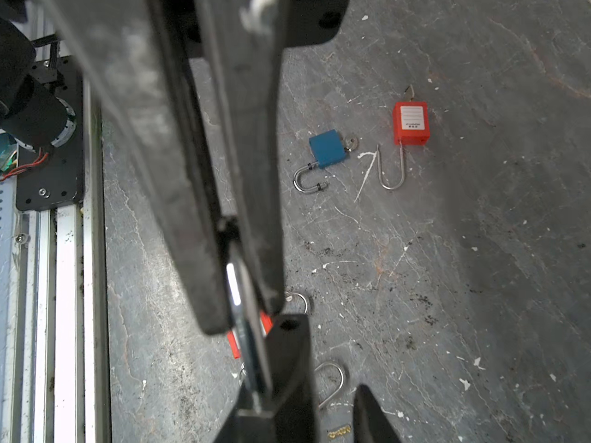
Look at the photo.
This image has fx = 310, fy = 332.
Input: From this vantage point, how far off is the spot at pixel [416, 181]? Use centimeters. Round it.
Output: 37 centimeters
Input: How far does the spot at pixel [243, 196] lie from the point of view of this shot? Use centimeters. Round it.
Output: 5 centimeters
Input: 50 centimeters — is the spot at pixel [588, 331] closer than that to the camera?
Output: yes
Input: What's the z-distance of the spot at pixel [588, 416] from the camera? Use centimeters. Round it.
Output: 30 centimeters
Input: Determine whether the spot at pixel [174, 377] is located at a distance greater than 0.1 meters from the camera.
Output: yes
